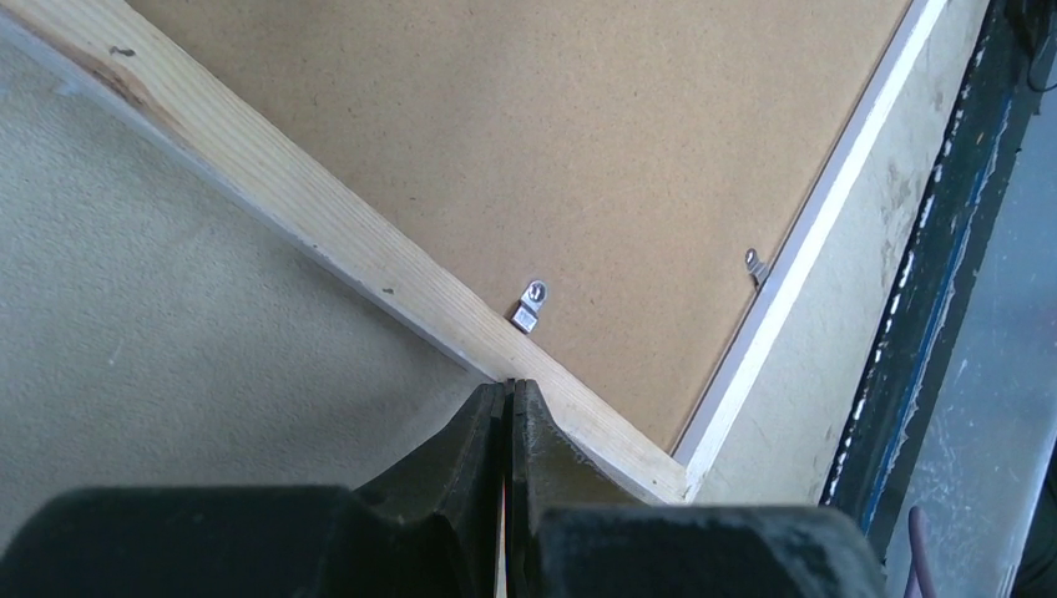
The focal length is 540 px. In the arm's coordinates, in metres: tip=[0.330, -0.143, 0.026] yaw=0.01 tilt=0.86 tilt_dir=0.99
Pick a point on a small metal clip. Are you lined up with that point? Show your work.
Small metal clip: pixel (534, 298)
Spot straight below the gripper: (493, 386)
Gap right in the image ≈ 0.014 m
Gap up in the image ≈ 0.025 m
Image right, in the arm's axes = (cos(yaw), sin(yaw)) = (cos(0.01), sin(0.01)) = (1.000, 0.010)
Image up, in the arm's axes = (-sin(yaw), cos(yaw)) = (-0.010, 1.000)
Move = gap right * image right + gap up * image up = 0.014 * (1.000, 0.010) + 0.025 * (-0.010, 1.000) = (0.014, 0.025) m
New position = tip + move = (0.330, -0.143) + (0.014, 0.025) = (0.344, -0.118) m
Distance to move = sqrt(0.014^2 + 0.025^2) = 0.029 m
Lined up (within 0.02 m)? 0.029 >= 0.02, so no
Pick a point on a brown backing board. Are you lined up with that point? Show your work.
Brown backing board: pixel (585, 142)
Spot straight below the gripper: (493, 386)
Gap right in the image ≈ 0.031 m
Gap up in the image ≈ 0.071 m
Image right, in the arm's axes = (cos(yaw), sin(yaw)) = (cos(0.01), sin(0.01)) = (1.000, 0.010)
Image up, in the arm's axes = (-sin(yaw), cos(yaw)) = (-0.010, 1.000)
Move = gap right * image right + gap up * image up = 0.031 * (1.000, 0.010) + 0.071 * (-0.010, 1.000) = (0.030, 0.071) m
New position = tip + move = (0.330, -0.143) + (0.030, 0.071) = (0.360, -0.072) m
Distance to move = sqrt(0.030^2 + 0.071^2) = 0.077 m
Lined up (within 0.02 m)? 0.077 >= 0.02, so no
